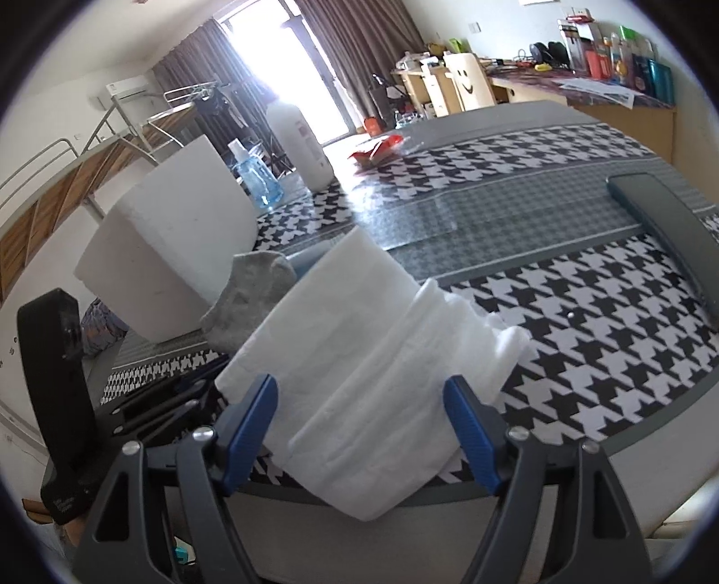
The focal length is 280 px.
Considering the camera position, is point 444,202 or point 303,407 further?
point 444,202

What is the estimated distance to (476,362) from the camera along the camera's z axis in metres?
0.12

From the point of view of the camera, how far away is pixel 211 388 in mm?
142

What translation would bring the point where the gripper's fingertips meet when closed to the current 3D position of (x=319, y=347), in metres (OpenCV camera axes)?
(-0.020, -0.017, 0.000)

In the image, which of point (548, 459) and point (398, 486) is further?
point (398, 486)

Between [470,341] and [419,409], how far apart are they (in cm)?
3.9

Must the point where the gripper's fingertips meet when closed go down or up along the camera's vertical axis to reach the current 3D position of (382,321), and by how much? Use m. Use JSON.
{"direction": "up", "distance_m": 0.029}

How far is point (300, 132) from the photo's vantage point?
30.1 cm

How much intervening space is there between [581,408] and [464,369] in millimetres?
65

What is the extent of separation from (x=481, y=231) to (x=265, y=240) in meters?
0.26

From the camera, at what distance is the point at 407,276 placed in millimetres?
146

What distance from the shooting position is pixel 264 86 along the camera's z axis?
2.53 meters

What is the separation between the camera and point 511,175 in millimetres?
217

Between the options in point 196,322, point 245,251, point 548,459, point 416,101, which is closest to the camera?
point 548,459

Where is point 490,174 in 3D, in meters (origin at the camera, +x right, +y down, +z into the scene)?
(0.131, -0.132, 0.231)

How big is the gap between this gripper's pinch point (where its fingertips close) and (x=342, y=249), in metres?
0.07

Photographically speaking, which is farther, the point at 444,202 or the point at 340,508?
the point at 444,202

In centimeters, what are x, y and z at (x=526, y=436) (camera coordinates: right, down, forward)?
(5.1, 4.0, 6.6)

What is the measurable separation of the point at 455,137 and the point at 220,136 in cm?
405.2

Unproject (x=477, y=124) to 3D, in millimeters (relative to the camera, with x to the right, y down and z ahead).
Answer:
(181, -281, 330)

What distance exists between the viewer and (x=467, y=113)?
1.249 ft

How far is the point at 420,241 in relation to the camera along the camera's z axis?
0.21m

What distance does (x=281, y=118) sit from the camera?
0.28m

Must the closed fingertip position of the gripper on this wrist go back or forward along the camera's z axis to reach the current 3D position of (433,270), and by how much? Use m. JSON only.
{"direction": "forward", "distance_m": 0.055}

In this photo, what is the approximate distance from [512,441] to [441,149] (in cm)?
35.0

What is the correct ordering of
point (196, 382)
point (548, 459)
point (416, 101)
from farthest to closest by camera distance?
point (416, 101) → point (196, 382) → point (548, 459)

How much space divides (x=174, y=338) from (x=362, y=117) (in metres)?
3.62
